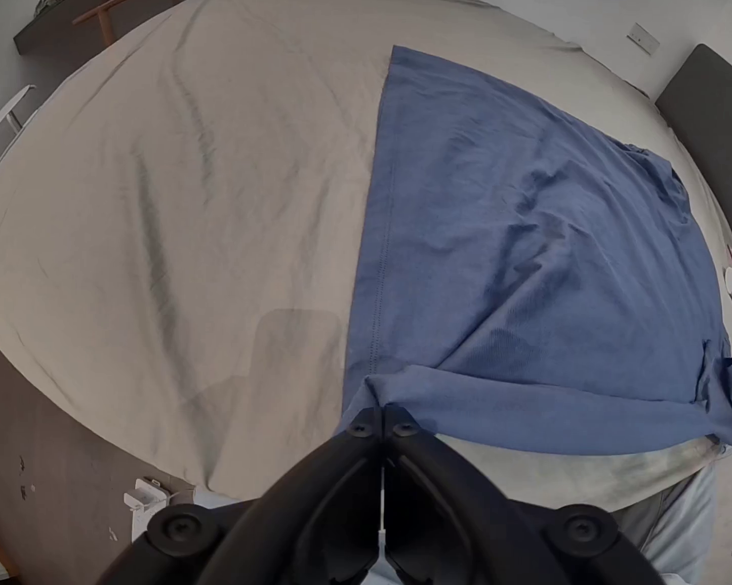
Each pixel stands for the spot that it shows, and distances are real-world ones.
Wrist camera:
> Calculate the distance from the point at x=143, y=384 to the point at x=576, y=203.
43.9 cm
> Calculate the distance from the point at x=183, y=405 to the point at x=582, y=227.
38.2 cm
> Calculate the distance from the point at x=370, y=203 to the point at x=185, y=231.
15.4 cm
